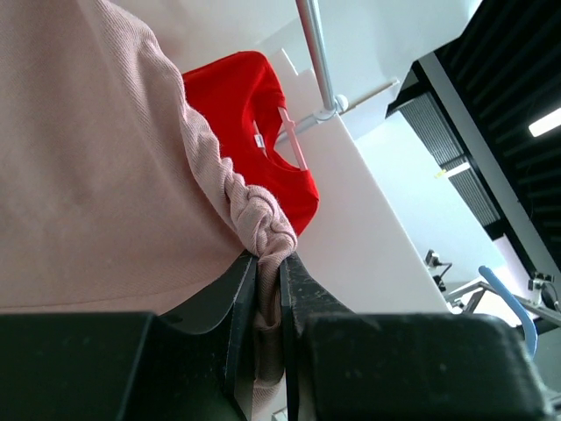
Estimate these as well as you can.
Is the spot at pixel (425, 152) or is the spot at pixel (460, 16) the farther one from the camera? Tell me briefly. the spot at pixel (425, 152)
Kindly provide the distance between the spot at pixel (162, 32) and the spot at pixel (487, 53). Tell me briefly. Estimated: 3.21 m.
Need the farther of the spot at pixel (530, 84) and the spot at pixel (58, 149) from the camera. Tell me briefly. The spot at pixel (530, 84).
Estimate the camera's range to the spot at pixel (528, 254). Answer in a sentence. I'd say 3.52 m.
